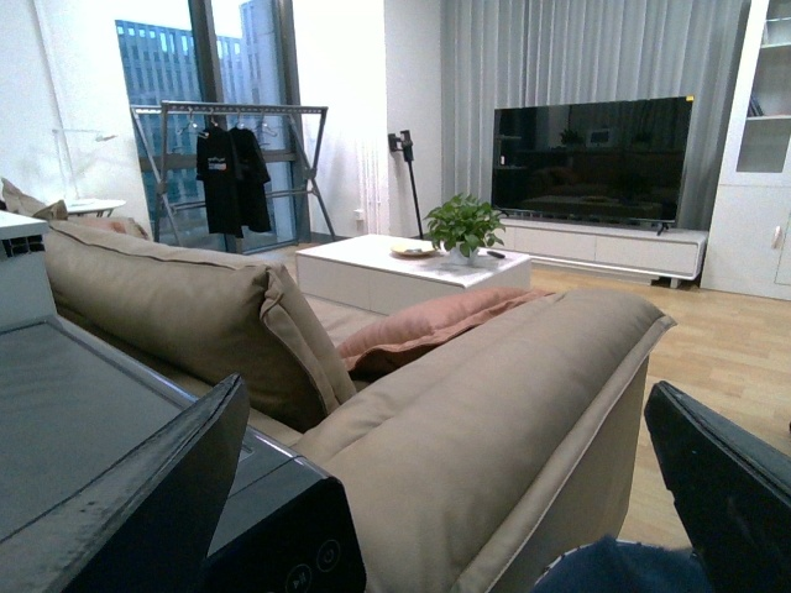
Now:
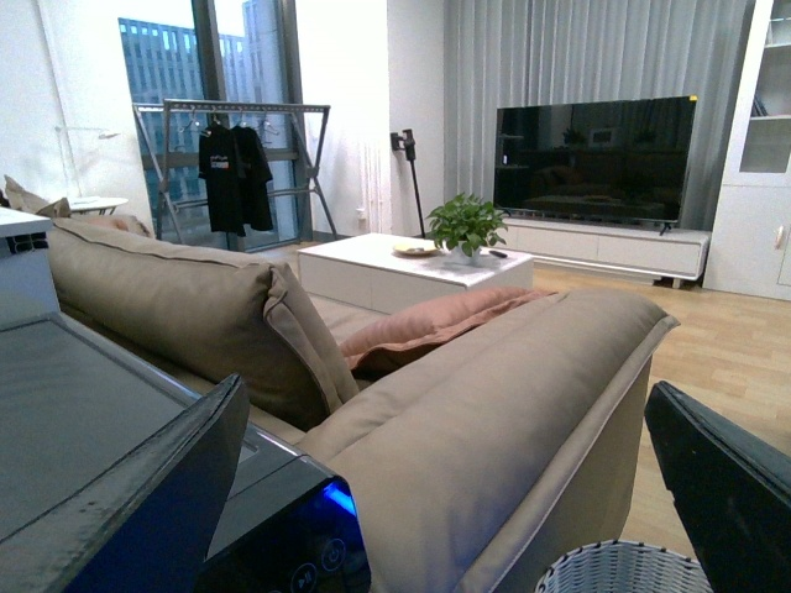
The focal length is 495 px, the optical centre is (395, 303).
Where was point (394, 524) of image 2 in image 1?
[391, 525]
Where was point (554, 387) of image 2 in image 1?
[550, 387]
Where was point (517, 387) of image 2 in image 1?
[513, 387]
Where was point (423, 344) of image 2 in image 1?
[420, 344]
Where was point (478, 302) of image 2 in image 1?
[476, 302]
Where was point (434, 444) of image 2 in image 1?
[430, 444]
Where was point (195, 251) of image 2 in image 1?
[192, 253]
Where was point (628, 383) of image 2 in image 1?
[625, 383]
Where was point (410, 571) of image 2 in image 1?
[407, 571]
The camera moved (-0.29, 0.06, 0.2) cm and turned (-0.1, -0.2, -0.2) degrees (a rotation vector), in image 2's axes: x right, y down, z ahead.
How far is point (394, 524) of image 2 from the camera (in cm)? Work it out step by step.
In image 1: (391, 525)
Lens distortion: small
Without the rotation = (391, 525) rotated by (0.1, 0.2, 0.2) degrees = (392, 524)
Shift in x = 392 - 394 = -2 px, too small to triangulate
Depth by eye ≈ 44.1 cm
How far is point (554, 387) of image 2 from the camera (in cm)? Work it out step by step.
In image 1: (550, 387)
Lens distortion: small
Without the rotation = (550, 387) rotated by (0.1, 0.2, 0.2) degrees = (552, 387)
Shift in x = 552 - 554 = -2 px, too small to triangulate
Depth by eye ≈ 70.9 cm
